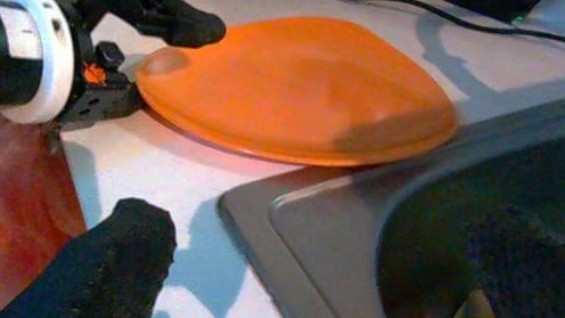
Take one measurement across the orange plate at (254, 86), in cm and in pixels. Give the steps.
Actual size ≈ 23.3 cm
Edges: (137, 77), (450, 101)
Size in pixels = √((450 - 137)² + (101 - 77)²) = 314 px
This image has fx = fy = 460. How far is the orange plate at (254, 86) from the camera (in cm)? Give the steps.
Depth = focal length · actual size / size in pixels = 460 · 23.3 / 314 = 34.1 cm
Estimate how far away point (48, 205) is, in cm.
42.0
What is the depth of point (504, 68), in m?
0.421
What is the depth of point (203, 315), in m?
0.203
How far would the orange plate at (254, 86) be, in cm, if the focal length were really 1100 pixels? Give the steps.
Depth = focal length · actual size / size in pixels = 1100 · 23.3 / 314 = 81.6 cm
